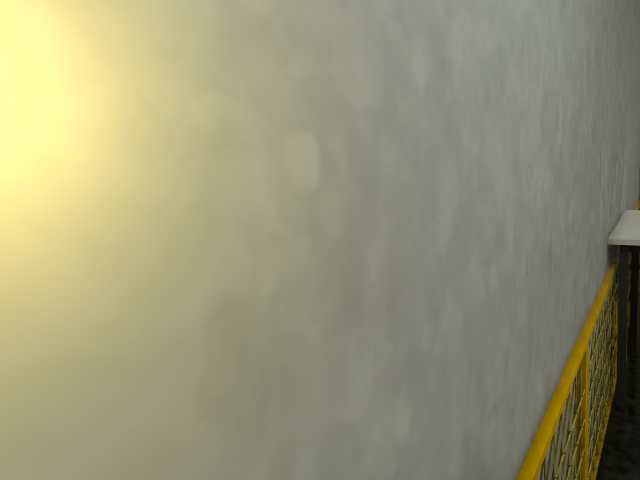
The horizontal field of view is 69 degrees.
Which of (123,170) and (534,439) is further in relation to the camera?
(534,439)

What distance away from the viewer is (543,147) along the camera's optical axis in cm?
96.0

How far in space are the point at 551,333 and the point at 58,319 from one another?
3.698ft

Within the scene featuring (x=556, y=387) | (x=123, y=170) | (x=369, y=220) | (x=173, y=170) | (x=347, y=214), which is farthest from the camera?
(x=556, y=387)

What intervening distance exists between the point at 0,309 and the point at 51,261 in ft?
0.086

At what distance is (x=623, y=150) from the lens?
2.574m

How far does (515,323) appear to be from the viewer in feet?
2.718

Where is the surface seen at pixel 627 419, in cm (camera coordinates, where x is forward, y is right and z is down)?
(209.8, 138.3, 80.7)

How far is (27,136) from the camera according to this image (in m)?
0.191

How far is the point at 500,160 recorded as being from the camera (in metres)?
0.721

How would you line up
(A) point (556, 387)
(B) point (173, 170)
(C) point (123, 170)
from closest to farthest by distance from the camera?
(C) point (123, 170) → (B) point (173, 170) → (A) point (556, 387)

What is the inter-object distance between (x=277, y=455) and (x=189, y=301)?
0.138 metres

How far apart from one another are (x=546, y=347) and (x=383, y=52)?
0.885m

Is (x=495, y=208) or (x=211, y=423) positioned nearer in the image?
(x=211, y=423)

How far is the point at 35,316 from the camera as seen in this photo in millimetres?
195

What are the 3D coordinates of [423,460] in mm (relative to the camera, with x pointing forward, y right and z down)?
(524, 116, 248)

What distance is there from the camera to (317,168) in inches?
13.69

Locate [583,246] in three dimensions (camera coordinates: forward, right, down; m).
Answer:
(1.470, 0.830, 0.020)

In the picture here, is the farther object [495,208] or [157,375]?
[495,208]

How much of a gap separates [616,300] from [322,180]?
249.3 centimetres

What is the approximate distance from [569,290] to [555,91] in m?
0.554

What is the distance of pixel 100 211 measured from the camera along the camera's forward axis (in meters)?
0.216

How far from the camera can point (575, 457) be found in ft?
4.434
